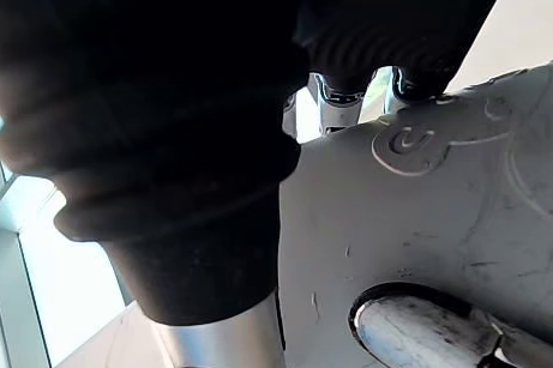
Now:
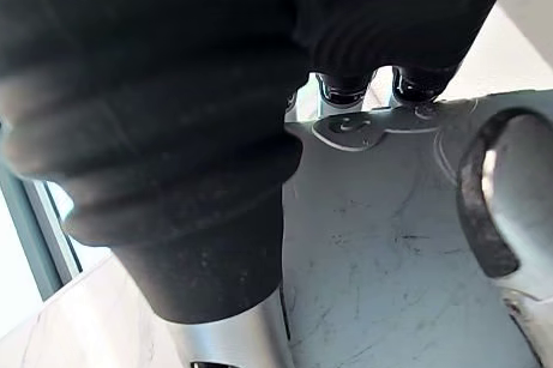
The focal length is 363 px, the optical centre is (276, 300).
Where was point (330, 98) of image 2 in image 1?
on the gripper
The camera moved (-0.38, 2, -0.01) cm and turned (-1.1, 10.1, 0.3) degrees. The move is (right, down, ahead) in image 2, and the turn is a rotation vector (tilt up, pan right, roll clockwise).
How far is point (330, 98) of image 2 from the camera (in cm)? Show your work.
In image 1: it moves with the camera, so can't triangulate
Depth by eye ≈ 12.3 cm
